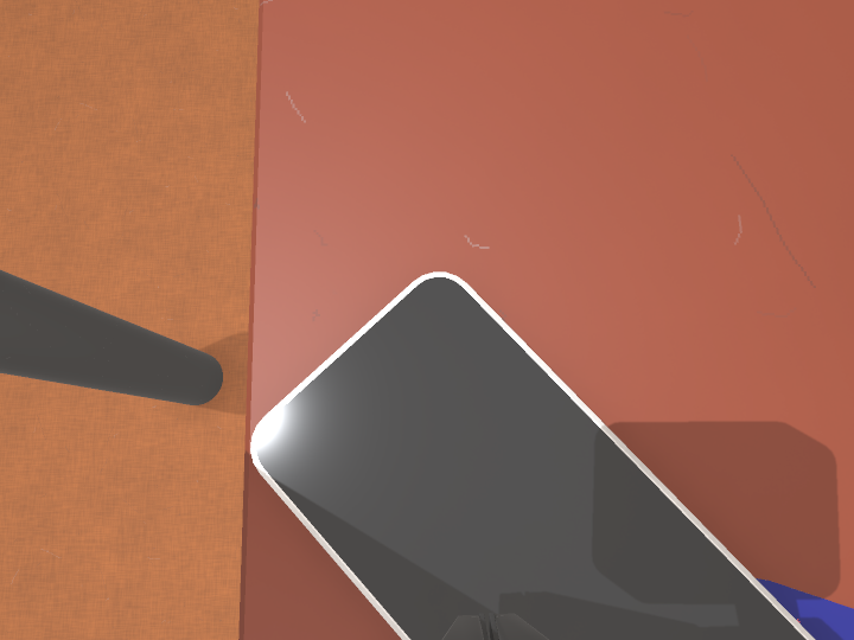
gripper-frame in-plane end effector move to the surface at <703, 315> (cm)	7 to the right, 6 up
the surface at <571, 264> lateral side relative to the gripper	right
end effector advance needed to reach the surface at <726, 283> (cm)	6
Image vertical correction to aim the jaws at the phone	up
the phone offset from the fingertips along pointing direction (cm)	4
